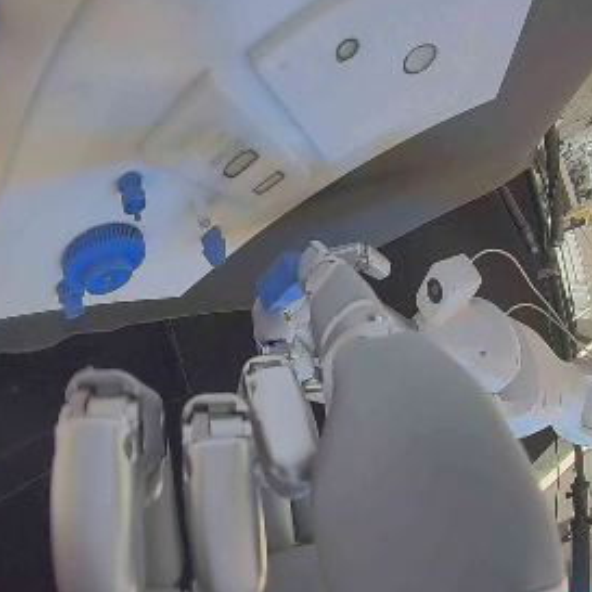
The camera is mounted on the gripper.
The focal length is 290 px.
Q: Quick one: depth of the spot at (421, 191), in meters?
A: About 0.397m
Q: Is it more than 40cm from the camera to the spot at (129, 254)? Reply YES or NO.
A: NO
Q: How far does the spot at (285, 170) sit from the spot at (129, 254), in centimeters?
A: About 12.3cm
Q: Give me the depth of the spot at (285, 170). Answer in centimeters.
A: About 21.5cm
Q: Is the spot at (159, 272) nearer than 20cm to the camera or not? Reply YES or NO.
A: NO
